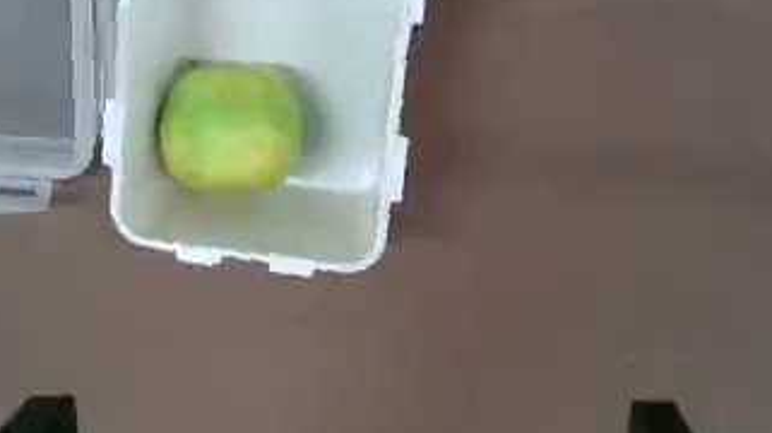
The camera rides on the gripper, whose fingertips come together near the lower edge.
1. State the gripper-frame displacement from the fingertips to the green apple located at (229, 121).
9.5 cm left, 0.0 cm up, 35.5 cm forward.
